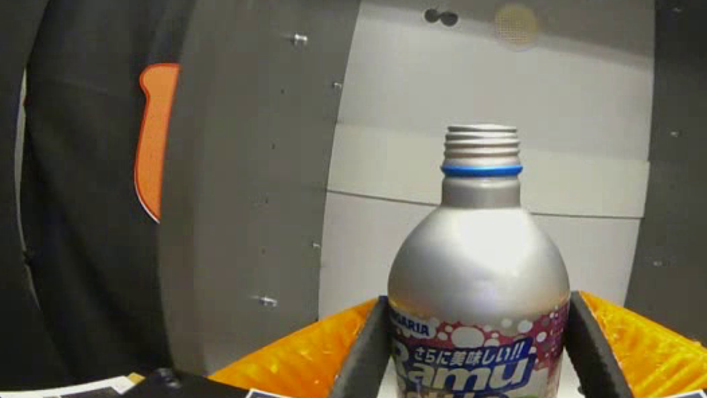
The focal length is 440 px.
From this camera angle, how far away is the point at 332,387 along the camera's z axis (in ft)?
0.351

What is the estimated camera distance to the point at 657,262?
33.4 centimetres

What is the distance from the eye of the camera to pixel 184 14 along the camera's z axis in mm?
611

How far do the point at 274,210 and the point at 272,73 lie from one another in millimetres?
88

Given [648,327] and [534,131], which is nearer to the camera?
[648,327]

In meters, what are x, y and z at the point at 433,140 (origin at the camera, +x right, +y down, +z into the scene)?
(0.071, -0.059, 0.376)

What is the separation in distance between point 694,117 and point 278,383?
384 millimetres

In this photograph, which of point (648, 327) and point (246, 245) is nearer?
point (648, 327)

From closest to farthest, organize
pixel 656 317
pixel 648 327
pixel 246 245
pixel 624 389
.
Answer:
1. pixel 624 389
2. pixel 648 327
3. pixel 246 245
4. pixel 656 317

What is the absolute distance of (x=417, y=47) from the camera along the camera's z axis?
0.369m

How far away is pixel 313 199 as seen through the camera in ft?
1.125

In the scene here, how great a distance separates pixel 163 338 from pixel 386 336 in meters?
0.623

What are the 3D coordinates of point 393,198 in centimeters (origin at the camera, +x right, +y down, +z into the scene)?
(3.5, -0.1, 38.4)

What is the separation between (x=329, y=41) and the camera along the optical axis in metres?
0.295

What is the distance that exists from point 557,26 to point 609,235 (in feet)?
0.826

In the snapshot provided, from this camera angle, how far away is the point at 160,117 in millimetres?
604

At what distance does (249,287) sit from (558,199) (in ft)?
0.974

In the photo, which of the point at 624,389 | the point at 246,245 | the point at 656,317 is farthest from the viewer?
the point at 656,317

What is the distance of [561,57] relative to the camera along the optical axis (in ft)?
1.176

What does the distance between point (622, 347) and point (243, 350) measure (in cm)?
16.9

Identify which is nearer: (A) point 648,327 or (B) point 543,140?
(A) point 648,327

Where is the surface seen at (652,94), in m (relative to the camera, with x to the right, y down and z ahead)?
(0.307, -0.114, 0.353)

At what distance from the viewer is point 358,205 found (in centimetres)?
38.8
